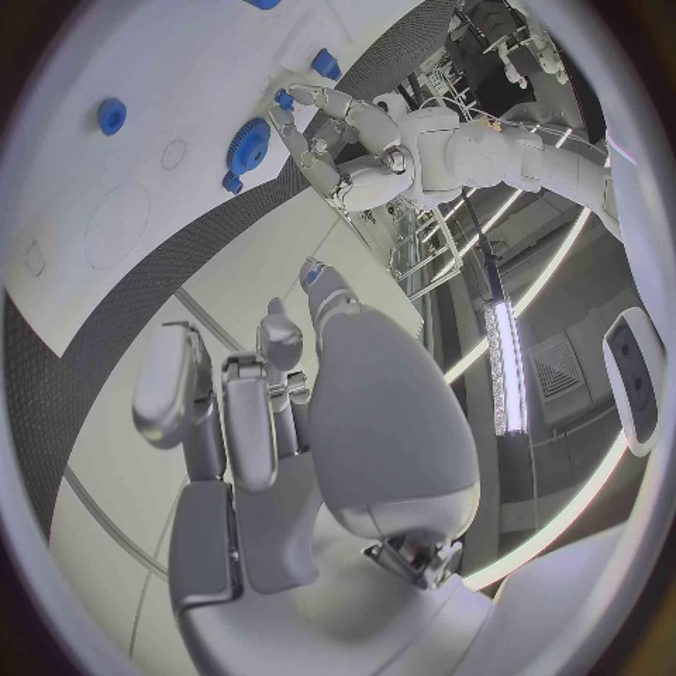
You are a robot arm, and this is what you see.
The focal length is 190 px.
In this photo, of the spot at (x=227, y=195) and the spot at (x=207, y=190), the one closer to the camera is the spot at (x=207, y=190).
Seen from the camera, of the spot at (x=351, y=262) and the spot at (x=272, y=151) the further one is the spot at (x=351, y=262).
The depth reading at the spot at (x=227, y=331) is 0.716 meters.
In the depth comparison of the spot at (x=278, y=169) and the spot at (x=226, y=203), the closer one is the spot at (x=226, y=203).
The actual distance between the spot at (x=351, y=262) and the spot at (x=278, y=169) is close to 0.749 meters.
